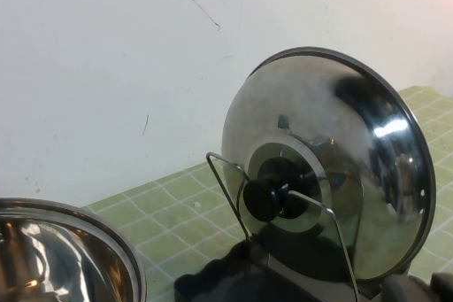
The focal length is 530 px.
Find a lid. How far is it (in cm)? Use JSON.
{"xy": [317, 127], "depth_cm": 41.8}
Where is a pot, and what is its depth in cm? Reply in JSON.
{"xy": [40, 282], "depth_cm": 45.9}
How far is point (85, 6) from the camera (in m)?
0.524
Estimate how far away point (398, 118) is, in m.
0.395
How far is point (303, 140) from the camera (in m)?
0.428
